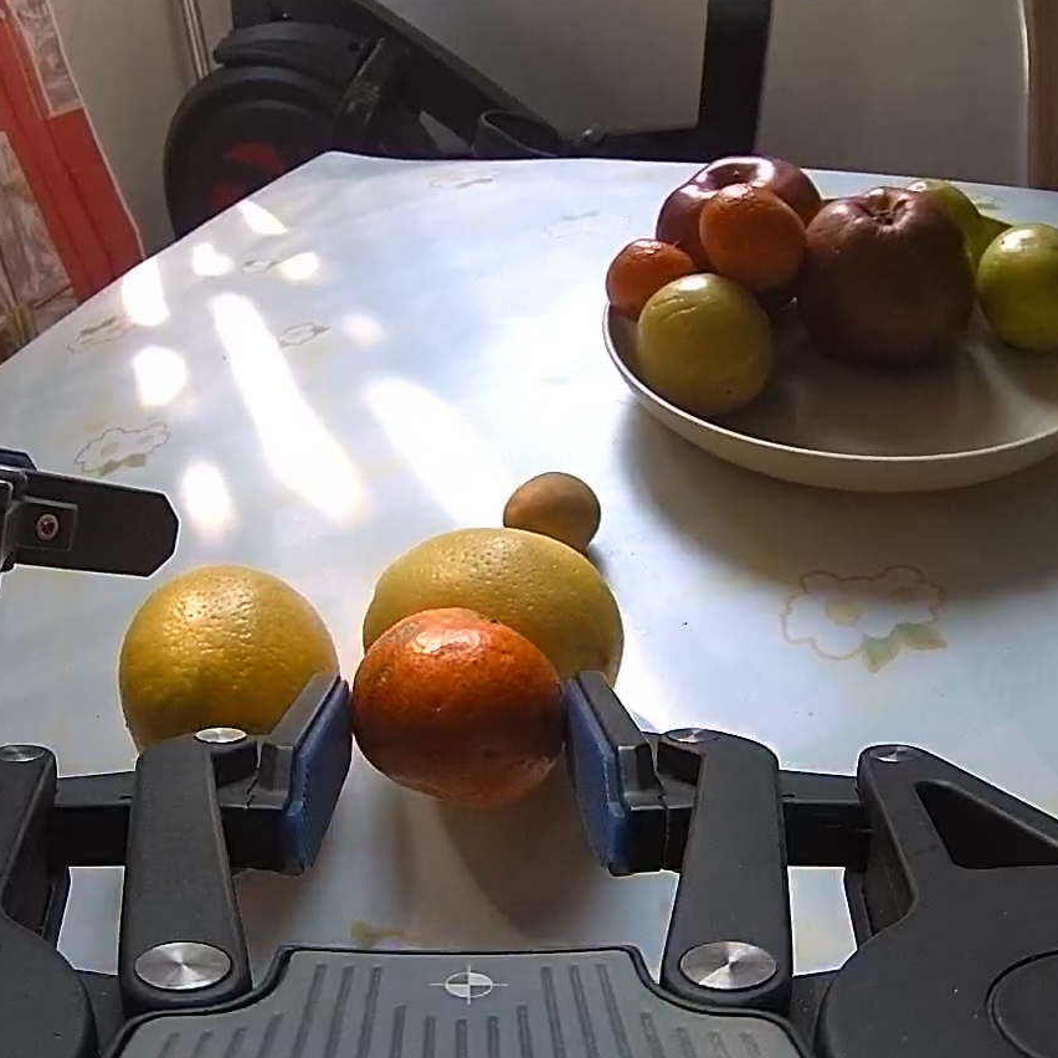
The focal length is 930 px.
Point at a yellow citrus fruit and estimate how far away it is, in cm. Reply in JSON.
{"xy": [227, 642], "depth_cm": 20.1}
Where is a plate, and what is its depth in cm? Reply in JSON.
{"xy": [986, 412], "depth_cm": 27.5}
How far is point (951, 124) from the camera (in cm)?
95.8
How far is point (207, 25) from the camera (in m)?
1.312
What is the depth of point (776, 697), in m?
0.216
